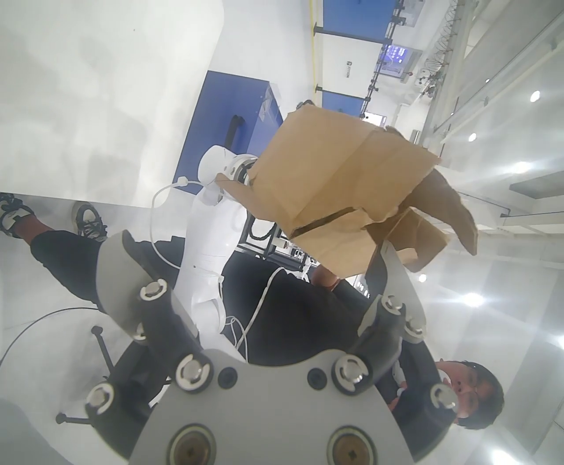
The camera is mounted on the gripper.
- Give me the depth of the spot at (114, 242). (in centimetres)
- It's about 9.0 centimetres away.
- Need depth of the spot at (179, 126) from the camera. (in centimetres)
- Looks like 56.5 centimetres.
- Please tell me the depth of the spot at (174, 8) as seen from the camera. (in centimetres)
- 41.7 centimetres, roughly.
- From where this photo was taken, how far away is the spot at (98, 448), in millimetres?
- It's about 1540 millimetres away.
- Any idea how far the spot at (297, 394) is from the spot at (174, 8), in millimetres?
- Just about 680 millimetres.
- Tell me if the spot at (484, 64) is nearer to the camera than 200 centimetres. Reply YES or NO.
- NO.
